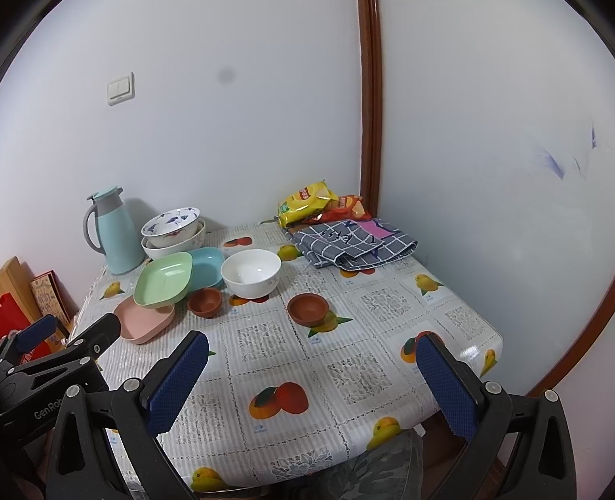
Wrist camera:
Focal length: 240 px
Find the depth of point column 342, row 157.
81.7 cm
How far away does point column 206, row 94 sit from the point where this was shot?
55.7 cm
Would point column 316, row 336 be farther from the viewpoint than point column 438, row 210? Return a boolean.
false
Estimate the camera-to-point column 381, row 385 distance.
30.2 cm
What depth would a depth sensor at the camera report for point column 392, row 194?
79.0 cm
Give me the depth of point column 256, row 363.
34.0 cm
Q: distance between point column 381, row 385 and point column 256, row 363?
19.2 cm
